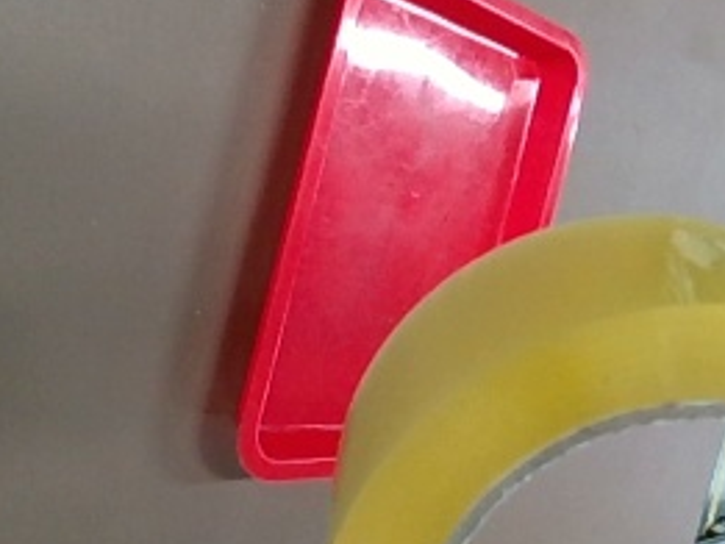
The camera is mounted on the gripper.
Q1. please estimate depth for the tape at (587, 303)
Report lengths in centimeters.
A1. 19

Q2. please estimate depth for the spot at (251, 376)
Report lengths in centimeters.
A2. 67

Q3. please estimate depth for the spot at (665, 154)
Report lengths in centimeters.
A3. 104

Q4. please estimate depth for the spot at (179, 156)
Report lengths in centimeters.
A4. 62

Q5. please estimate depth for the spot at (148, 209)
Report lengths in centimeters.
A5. 61

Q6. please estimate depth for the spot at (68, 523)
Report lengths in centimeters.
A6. 62

